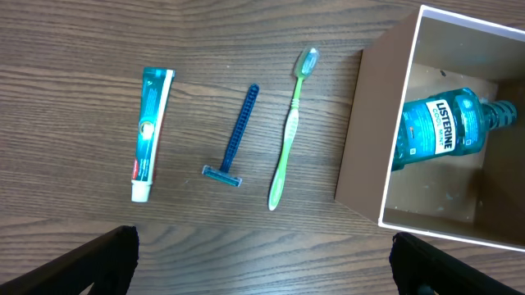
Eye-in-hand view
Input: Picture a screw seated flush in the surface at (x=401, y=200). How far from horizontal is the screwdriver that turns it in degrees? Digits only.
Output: 89
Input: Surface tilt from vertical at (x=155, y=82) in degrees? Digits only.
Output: 75
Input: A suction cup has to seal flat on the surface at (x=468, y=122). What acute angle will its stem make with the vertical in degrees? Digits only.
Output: 5
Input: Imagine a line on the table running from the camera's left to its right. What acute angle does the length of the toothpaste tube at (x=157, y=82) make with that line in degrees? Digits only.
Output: 87
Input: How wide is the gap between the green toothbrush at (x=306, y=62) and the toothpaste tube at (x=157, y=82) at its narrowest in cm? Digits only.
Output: 12.6
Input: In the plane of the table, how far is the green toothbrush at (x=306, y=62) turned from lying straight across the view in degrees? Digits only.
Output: 76
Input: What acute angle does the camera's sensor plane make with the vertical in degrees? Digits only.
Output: 85
